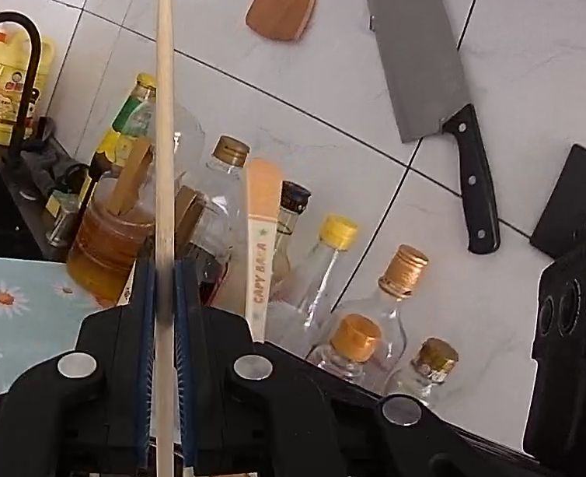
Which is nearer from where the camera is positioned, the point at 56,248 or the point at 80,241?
the point at 80,241

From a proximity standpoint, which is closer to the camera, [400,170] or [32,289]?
[400,170]

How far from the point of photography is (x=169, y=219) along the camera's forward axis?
125 millimetres

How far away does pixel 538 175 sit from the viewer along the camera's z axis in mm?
373

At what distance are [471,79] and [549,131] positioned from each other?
0.090 meters

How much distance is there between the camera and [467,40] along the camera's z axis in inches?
16.00

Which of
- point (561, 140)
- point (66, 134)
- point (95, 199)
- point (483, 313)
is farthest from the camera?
point (66, 134)

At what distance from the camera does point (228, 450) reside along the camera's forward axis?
72 millimetres

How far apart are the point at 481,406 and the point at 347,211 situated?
9.34 inches

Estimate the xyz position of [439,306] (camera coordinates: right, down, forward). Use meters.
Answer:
(0.137, 0.065, 0.428)

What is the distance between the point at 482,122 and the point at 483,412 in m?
0.255

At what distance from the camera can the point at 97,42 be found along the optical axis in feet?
2.680

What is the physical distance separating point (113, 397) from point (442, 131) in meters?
0.397

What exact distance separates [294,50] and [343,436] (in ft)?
1.689

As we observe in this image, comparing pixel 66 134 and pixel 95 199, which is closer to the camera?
pixel 95 199

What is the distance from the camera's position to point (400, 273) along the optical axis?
40.1 centimetres

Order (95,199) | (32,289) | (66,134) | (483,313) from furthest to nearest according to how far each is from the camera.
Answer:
(66,134) → (95,199) → (32,289) → (483,313)

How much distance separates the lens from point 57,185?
71.6 centimetres

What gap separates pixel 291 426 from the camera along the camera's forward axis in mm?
73

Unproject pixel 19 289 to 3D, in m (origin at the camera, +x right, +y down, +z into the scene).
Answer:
(-0.317, 0.071, 0.503)

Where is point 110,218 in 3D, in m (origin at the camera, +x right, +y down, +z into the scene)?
(-0.217, -0.021, 0.547)

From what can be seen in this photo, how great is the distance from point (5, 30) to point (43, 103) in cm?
20.0

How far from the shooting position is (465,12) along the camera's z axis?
0.405m
